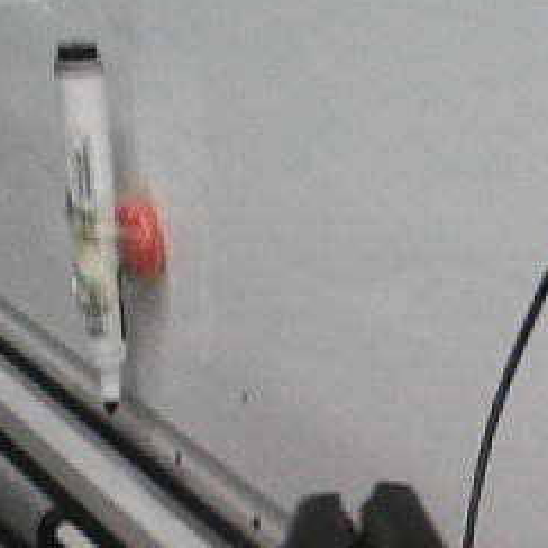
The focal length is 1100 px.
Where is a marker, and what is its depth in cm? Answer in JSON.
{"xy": [75, 70], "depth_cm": 34.7}
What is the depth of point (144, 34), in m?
0.35
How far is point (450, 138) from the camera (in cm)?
26.7
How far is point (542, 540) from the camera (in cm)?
27.8
